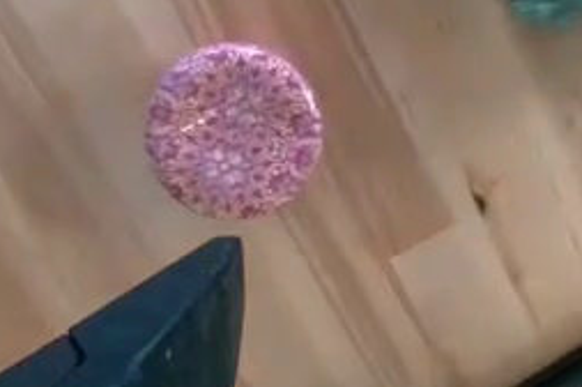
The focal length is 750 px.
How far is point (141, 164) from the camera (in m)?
0.294
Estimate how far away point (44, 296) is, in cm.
29.5
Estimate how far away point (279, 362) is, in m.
0.323
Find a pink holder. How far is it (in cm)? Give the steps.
Position in the image: (231, 132)
Edges: (146, 132), (323, 132)
Apparent span = 323 - 146 = 177 px
True span ≈ 6.1 cm
Depth = focal length * true span / apparent span = 750 * 6.1 / 177 = 25.8 cm
